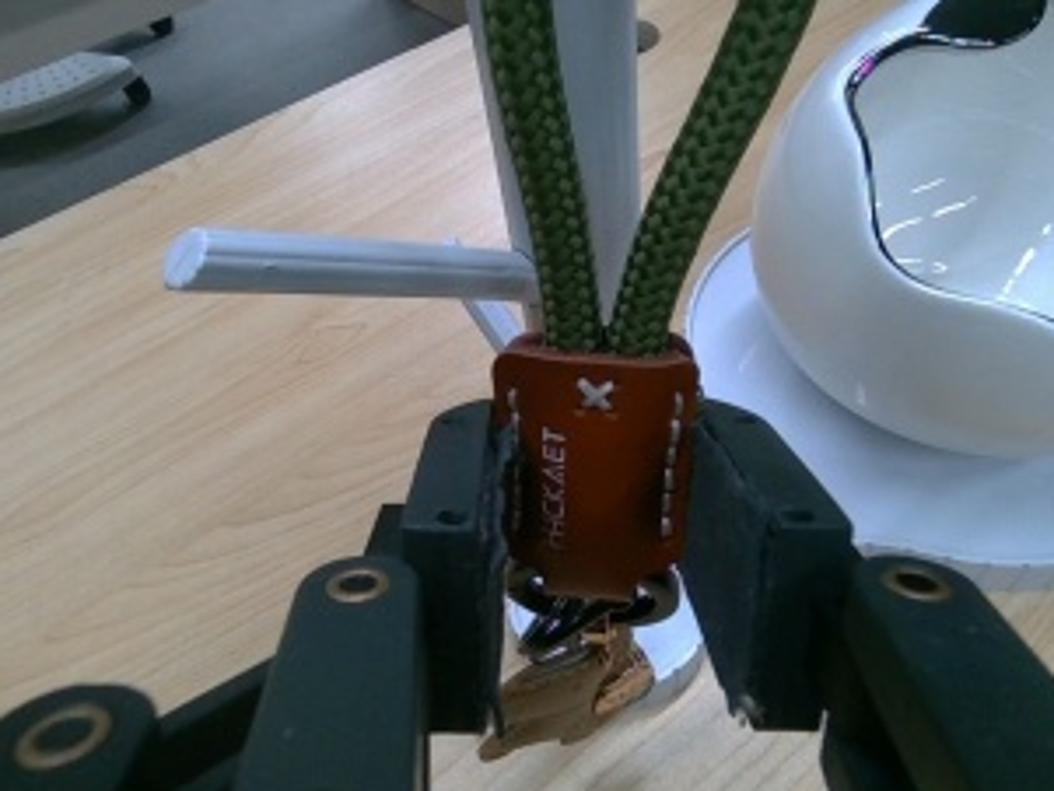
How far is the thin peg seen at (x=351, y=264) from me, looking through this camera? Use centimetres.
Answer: The z-distance from the camera to the thin peg seen at (x=351, y=264) is 8.9 centimetres.
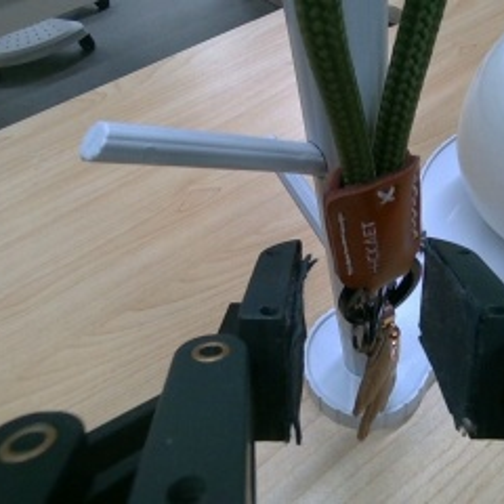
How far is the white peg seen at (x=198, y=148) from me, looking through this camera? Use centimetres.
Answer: The z-distance from the camera to the white peg seen at (x=198, y=148) is 8.3 centimetres.
